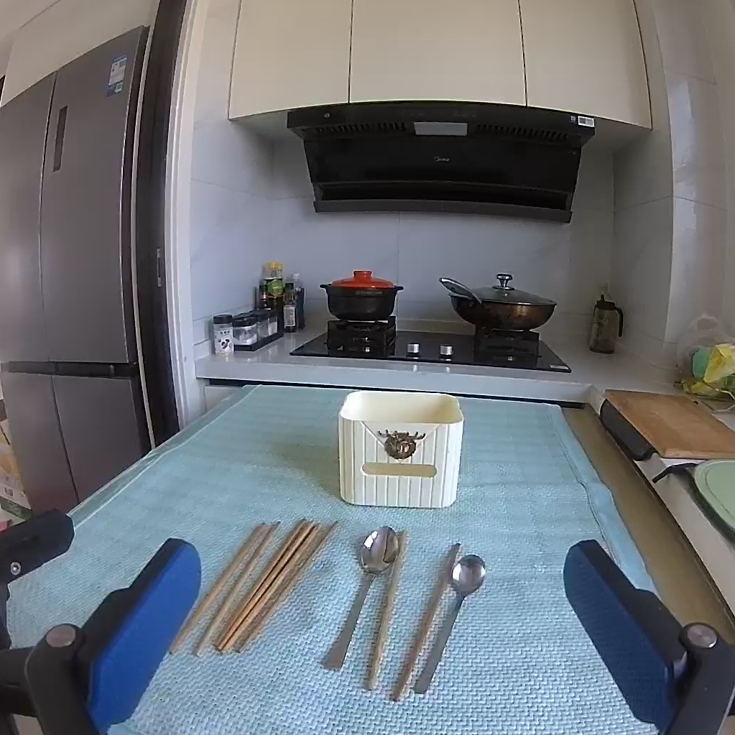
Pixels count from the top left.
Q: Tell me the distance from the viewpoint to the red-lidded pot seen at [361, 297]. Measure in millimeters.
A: 1234
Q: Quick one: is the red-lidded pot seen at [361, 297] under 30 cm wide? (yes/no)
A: yes
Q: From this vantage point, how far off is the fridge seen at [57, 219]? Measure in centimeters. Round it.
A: 100
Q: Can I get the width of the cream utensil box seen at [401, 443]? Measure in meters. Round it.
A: 0.16
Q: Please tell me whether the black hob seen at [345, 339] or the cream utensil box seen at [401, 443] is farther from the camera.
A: black hob
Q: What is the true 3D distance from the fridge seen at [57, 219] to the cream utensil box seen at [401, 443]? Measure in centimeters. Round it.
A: 128
